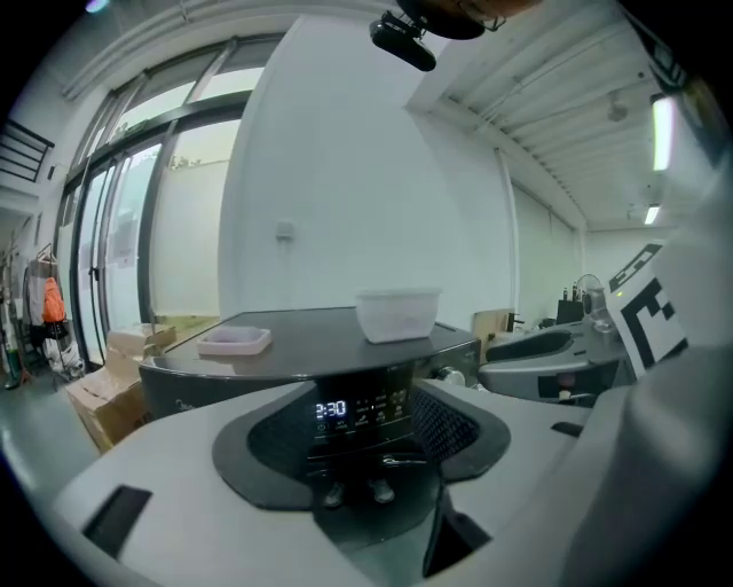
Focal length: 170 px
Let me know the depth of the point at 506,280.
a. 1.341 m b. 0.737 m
a.

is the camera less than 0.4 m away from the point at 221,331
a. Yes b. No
a.

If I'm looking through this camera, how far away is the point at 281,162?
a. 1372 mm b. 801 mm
b.

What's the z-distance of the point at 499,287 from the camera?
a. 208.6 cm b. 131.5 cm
b.

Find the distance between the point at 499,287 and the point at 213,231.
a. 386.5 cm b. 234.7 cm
b.

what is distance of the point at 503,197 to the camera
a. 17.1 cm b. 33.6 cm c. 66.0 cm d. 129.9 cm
d.

